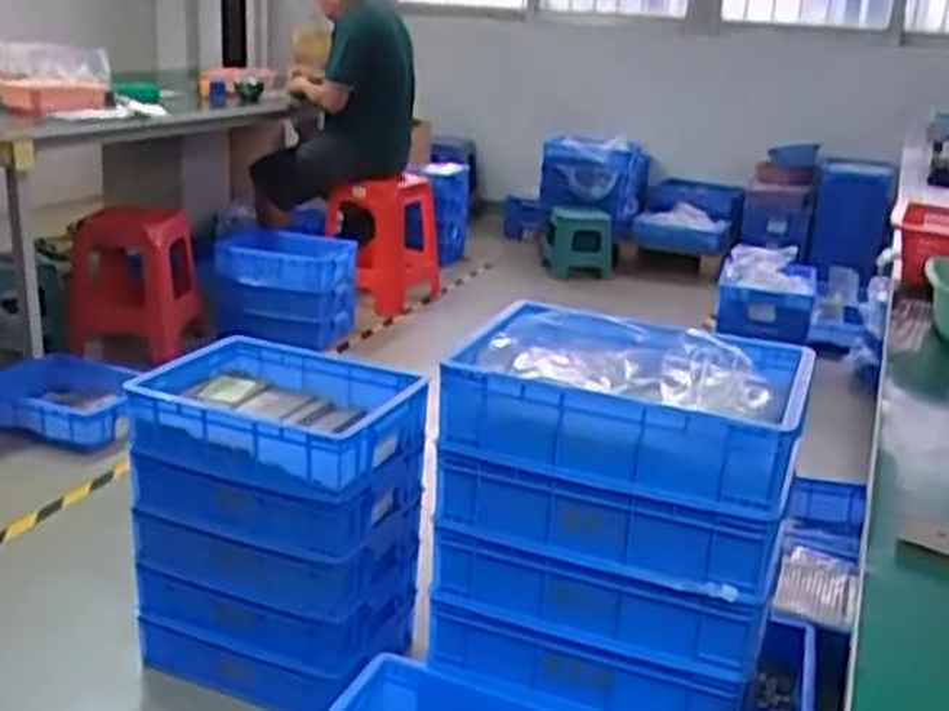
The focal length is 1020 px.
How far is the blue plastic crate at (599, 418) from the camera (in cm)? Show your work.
Opposite edges: (440, 372), (801, 432)
Physical size ≈ 44.8 cm
Size in pixels = √((801 − 440)² + (432 − 372)²) = 366 px
Depth = focal length × physical size ÷ size in pixels = 1020 × 44.8 ÷ 366 = 124.9 cm
